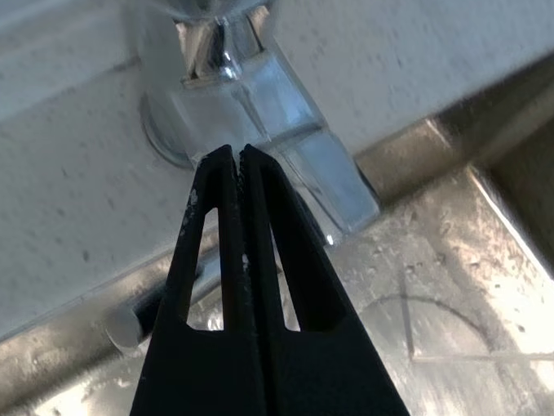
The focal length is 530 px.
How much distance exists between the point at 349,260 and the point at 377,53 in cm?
22.8

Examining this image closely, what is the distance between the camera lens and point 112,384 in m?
0.413

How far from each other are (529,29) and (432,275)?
23.1cm

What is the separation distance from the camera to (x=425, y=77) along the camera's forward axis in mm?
270

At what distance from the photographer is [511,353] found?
1.488 feet

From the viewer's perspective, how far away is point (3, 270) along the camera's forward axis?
0.240 metres

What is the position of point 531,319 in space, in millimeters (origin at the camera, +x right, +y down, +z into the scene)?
(200, 88, 460)

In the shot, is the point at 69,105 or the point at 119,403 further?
the point at 119,403

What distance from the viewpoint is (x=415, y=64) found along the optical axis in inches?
10.68

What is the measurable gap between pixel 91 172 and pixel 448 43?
19.0 centimetres

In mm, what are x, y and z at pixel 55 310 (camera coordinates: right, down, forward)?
(-107, 49, 241)

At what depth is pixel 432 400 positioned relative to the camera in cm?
43.9

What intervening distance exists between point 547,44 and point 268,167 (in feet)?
0.739

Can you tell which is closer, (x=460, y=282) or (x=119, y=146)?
(x=119, y=146)

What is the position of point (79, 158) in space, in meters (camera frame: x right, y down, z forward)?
(-0.099, -0.025, 0.251)

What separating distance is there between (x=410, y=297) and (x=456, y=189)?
0.104 m

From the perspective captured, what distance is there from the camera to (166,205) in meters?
0.252

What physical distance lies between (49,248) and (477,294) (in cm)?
35.2

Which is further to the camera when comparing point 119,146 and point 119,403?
point 119,403

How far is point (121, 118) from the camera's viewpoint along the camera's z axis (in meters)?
0.257

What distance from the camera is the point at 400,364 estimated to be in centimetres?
44.6
